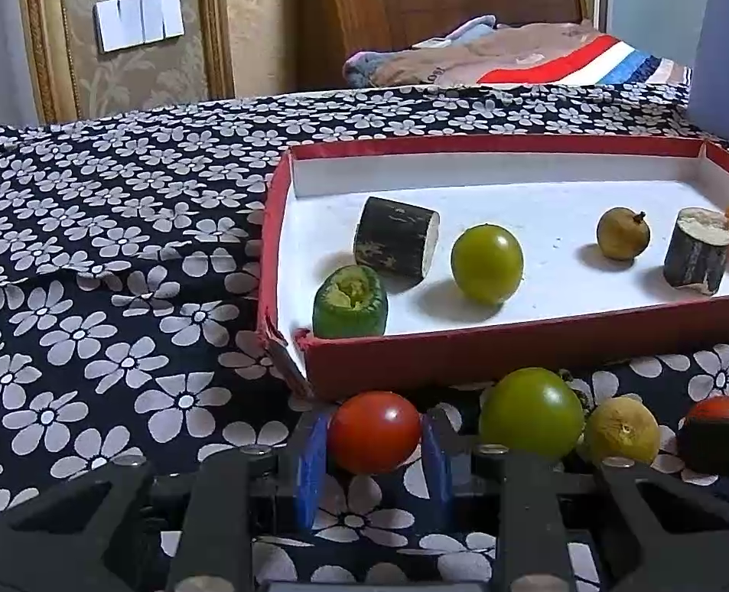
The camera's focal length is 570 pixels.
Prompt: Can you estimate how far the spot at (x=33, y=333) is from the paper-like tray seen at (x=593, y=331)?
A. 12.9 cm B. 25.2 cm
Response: B.

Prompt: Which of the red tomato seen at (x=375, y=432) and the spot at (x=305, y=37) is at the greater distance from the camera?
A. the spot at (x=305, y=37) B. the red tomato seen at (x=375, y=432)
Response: A.

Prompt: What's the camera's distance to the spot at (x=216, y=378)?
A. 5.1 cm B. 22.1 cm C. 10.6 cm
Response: B.

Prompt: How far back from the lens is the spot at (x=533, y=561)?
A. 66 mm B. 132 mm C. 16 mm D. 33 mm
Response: A.

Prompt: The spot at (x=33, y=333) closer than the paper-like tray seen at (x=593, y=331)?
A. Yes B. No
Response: B.

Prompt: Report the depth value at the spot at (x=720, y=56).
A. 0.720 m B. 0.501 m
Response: B.

